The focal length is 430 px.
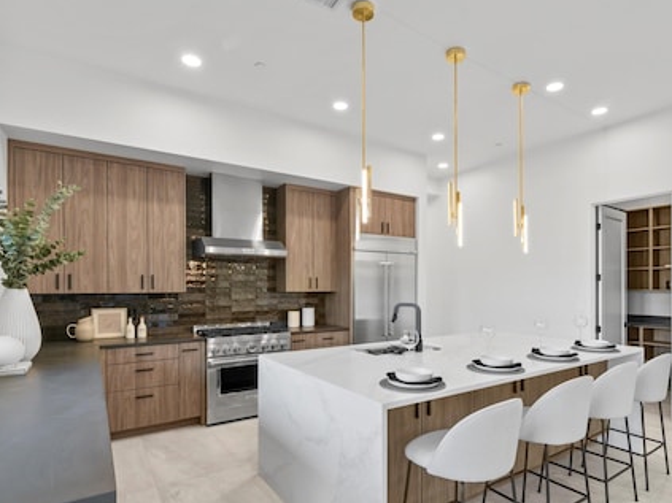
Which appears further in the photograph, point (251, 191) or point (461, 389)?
point (251, 191)

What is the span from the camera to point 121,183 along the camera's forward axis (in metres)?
3.93

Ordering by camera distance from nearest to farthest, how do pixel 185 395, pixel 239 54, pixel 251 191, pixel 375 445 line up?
pixel 375 445, pixel 239 54, pixel 185 395, pixel 251 191

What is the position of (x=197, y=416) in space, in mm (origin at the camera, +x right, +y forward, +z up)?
(-1240, 3959, -1522)

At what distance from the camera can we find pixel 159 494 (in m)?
2.70

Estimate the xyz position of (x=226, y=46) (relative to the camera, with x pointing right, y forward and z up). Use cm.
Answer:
(-75, 315, 143)

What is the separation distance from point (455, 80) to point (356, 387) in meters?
2.68

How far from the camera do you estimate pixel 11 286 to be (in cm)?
248

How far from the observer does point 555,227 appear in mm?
4794

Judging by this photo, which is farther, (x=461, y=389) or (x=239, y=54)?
(x=239, y=54)

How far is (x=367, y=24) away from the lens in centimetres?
281

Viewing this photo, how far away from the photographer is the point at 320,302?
5.14m

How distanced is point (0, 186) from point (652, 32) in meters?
4.64

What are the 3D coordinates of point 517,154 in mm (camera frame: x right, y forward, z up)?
(2336, 5352, 1224)

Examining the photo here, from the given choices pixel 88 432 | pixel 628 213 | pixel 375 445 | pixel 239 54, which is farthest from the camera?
pixel 628 213

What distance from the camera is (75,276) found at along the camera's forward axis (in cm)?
369

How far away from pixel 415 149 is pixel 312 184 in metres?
1.40

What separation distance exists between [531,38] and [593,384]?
7.50ft

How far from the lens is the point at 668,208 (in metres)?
5.19

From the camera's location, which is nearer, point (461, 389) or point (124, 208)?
point (461, 389)

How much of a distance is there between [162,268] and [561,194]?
4309 millimetres

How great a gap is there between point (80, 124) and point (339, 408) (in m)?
2.99

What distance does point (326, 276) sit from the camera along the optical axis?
487 centimetres
